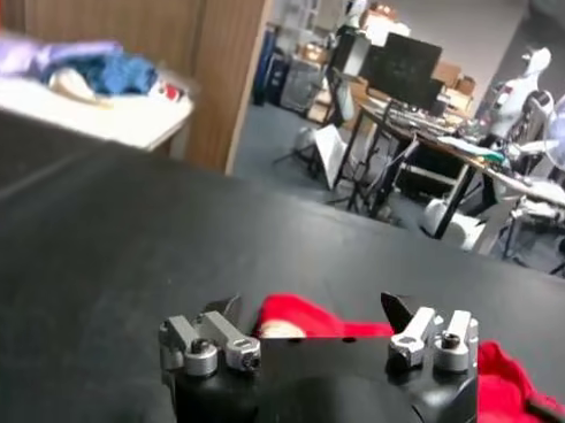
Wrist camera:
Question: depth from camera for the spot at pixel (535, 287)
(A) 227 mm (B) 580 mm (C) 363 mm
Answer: (B) 580 mm

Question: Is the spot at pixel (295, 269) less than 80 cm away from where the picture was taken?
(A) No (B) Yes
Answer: (B) Yes

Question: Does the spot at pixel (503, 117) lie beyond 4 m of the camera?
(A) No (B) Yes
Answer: (A) No

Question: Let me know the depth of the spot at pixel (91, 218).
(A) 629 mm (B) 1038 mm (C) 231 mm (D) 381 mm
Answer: (D) 381 mm

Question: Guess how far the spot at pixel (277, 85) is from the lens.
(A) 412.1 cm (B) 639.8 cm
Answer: (B) 639.8 cm

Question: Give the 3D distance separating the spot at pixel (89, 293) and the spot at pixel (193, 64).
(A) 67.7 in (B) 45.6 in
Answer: (B) 45.6 in

